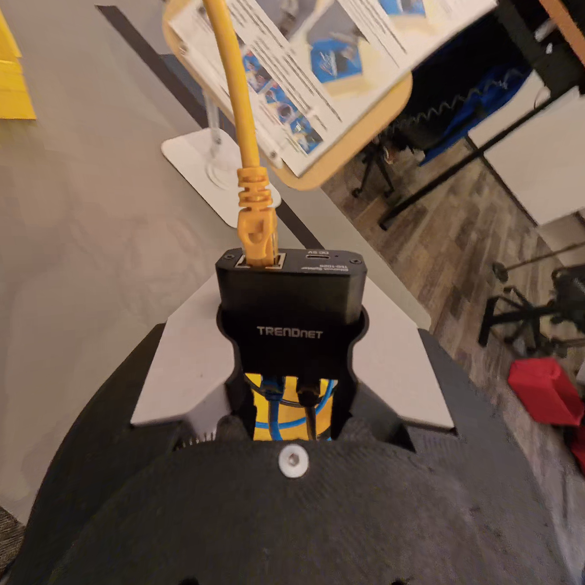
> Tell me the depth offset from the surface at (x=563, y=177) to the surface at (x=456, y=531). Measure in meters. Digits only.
-3.14
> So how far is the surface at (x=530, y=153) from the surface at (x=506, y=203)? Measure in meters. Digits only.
0.63
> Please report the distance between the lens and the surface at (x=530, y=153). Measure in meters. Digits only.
3.21
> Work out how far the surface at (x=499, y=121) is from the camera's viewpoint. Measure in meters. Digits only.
3.17
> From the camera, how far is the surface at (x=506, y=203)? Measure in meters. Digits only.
3.50
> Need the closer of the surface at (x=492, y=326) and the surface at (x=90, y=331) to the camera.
surface at (x=90, y=331)
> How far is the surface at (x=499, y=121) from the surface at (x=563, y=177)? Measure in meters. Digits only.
1.11
